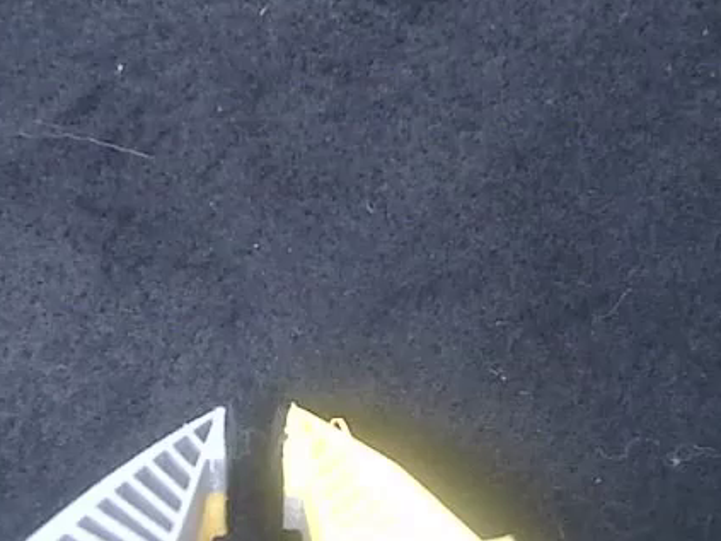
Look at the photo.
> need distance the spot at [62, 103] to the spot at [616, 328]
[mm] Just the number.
122
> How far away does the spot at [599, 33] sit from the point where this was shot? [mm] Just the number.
161
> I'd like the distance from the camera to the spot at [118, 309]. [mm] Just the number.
153
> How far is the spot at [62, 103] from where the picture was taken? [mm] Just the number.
162
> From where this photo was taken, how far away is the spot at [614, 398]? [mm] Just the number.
151
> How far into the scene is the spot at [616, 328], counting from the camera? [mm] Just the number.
153
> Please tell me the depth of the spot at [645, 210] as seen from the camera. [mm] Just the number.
156
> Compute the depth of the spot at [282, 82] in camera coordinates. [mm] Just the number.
161
